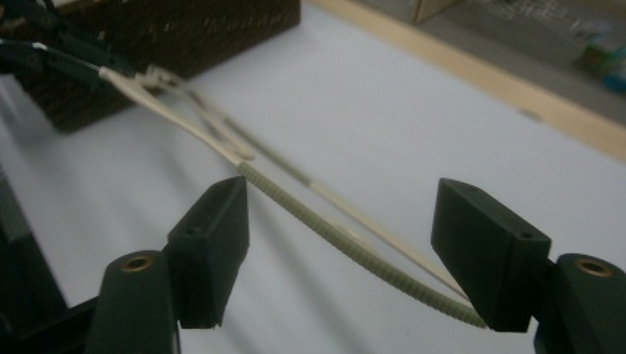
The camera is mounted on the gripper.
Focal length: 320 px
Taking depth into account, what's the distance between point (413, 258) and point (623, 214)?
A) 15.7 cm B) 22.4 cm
B) 22.4 cm
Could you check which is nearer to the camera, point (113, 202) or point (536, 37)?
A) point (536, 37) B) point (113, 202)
B) point (113, 202)
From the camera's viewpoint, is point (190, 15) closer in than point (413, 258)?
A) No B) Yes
A) No
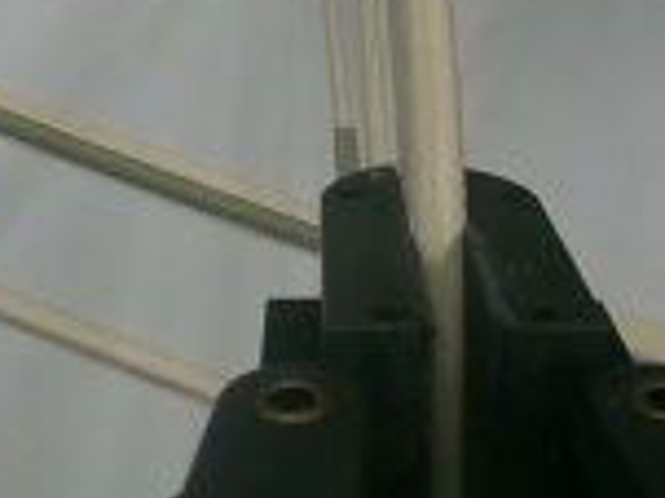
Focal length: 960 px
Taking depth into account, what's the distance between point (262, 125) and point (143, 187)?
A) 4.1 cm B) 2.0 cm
A) 4.1 cm
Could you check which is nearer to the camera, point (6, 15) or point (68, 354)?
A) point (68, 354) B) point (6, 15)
A) point (68, 354)
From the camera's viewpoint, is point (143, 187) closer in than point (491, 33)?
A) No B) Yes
B) Yes
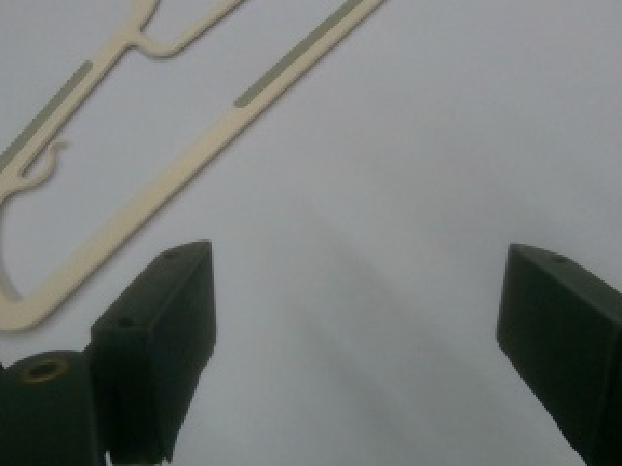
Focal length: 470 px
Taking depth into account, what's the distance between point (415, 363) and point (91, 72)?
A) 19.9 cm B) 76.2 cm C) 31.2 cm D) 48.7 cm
A) 19.9 cm
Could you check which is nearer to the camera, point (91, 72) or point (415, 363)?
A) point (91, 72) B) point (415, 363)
B) point (415, 363)
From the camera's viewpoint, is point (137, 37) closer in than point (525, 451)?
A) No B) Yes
A) No
